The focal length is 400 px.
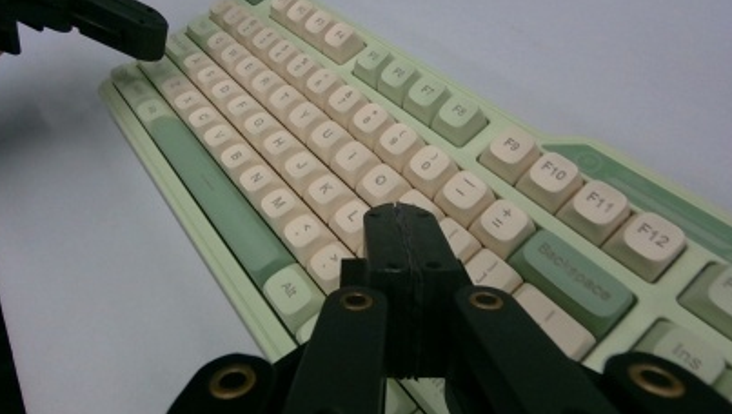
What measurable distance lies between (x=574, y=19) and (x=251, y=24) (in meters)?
0.202

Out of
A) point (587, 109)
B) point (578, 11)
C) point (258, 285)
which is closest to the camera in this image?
point (258, 285)

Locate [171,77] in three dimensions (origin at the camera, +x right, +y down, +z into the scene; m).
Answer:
(-0.114, -0.076, 0.230)

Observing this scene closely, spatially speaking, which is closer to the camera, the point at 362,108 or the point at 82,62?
the point at 362,108

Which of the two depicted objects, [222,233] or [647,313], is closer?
[647,313]

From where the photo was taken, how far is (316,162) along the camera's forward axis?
179 mm

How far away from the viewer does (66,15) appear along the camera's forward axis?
0.192 metres

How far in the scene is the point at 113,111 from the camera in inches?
9.15

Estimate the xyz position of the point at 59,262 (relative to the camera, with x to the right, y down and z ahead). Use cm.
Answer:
(-16.2, 2.9, 20.4)

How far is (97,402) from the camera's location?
162mm

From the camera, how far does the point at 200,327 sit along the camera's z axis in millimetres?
174

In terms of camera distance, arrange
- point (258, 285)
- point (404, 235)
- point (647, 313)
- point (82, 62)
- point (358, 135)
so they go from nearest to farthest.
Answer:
point (404, 235)
point (647, 313)
point (258, 285)
point (358, 135)
point (82, 62)

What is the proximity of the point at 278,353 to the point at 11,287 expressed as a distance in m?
0.163

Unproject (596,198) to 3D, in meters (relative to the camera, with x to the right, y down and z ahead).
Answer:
(0.081, -0.003, 0.139)

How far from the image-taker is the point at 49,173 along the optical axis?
0.795ft

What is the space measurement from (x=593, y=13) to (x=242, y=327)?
0.907ft

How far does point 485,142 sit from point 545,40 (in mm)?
120

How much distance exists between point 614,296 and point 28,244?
0.918ft

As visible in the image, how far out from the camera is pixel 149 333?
17.6 cm

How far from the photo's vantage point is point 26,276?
0.202 m

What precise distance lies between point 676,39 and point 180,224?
0.293 metres

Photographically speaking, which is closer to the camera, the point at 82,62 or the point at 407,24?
the point at 407,24

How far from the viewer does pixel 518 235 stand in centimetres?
14.0
